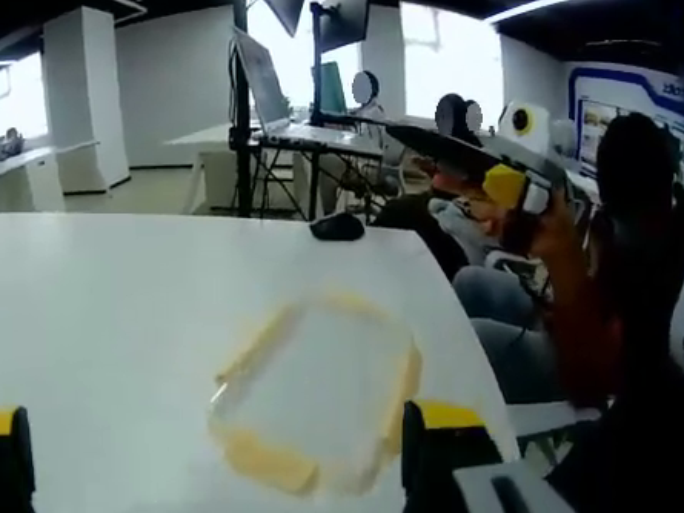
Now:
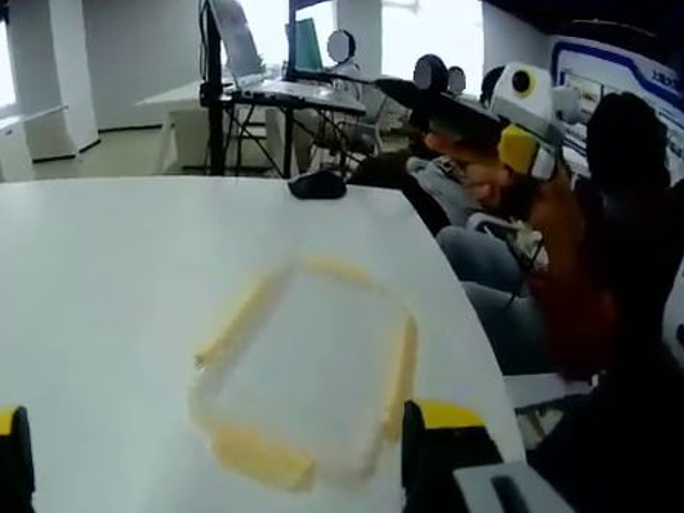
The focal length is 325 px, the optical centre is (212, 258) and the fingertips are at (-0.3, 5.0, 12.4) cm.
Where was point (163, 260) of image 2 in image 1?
[189, 292]
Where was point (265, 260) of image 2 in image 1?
[284, 295]
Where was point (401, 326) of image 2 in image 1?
[406, 354]
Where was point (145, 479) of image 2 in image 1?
[159, 482]
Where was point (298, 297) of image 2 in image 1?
[313, 328]
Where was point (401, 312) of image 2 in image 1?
[408, 342]
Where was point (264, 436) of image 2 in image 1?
[274, 446]
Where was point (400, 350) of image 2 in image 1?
[403, 376]
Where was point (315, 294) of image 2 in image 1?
[329, 325]
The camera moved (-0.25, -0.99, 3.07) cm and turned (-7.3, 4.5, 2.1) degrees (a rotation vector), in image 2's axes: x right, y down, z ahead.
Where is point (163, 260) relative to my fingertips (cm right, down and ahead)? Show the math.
Same point in image 1: (189, 292)
Lens distortion: small
Without the rotation = (189, 292) rotated by (7.3, -4.5, -2.1) degrees = (164, 252)
Shift in y = 252 − 260 = -8 px, too small to triangulate
Depth by eye ≈ 36.9 cm
Right of the camera = (x − centre x) × depth ÷ focal length = (163 − 212) × 36.9 ÷ 325 = -5.6 cm
Down from the camera = (y − centre y) × depth ÷ focal length = (260 − 258) × 36.9 ÷ 325 = 0.2 cm
From the fingertips = (right, down, depth) − fingertips = (-5.6, 0.2, 36.9) − (-0.3, 5.0, 12.4) = (-5.3, -4.8, 24.5) cm
Would the fingertips close on that exact spot? no
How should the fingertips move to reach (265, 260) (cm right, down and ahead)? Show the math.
Same point in image 1: (284, 295)
Lens distortion: too large to triangulate
Depth by eye ≈ 35.8 cm
Right of the camera = (x − centre x) × depth ÷ focal length = (265 − 212) × 35.8 ÷ 325 = 5.8 cm
Down from the camera = (y − centre y) × depth ÷ focal length = (260 − 258) × 35.8 ÷ 325 = 0.2 cm
From the fingertips = (right, down, depth) − fingertips = (5.8, 0.2, 35.8) − (-0.3, 5.0, 12.4) = (6.1, -4.8, 23.4) cm
Would the fingertips close on that exact spot? no
